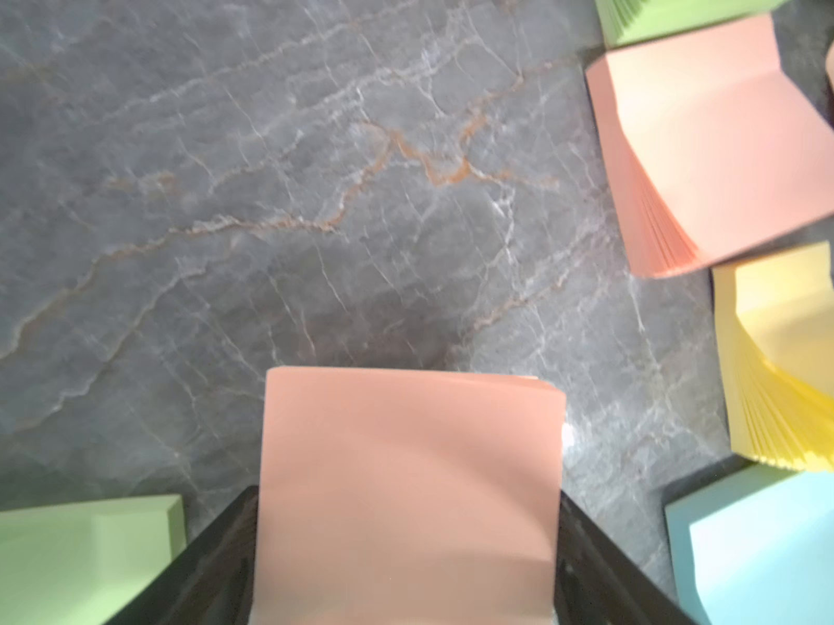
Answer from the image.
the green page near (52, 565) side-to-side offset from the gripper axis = left 9.3 centimetres
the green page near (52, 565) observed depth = 9.3 centimetres
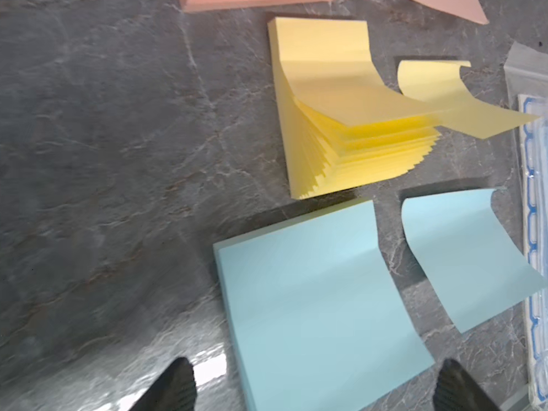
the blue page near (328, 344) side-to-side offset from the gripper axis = right 0.8 centimetres
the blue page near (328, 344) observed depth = 15.4 centimetres
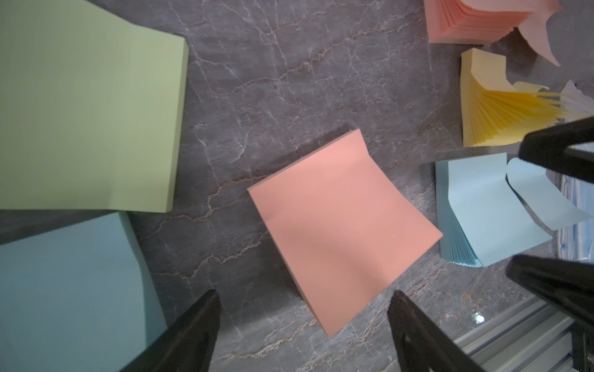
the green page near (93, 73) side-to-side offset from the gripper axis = left 8.3 centimetres
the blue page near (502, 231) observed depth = 16.0 centimetres
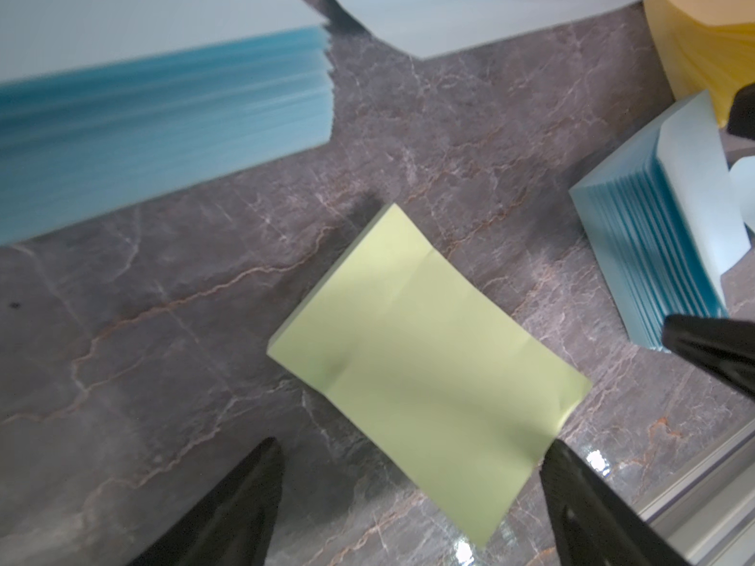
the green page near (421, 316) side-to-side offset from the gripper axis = right 0.4 centimetres
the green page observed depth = 9.2 centimetres
